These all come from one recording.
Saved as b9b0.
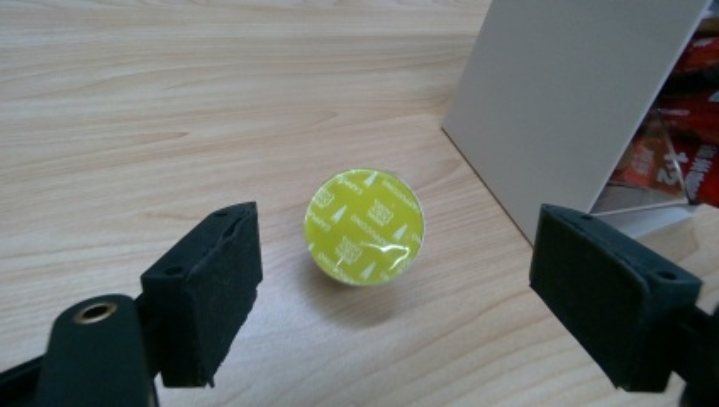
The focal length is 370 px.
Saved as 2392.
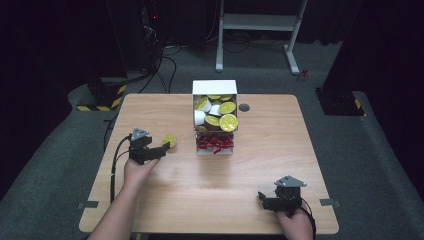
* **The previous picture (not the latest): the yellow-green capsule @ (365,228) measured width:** 52 millimetres
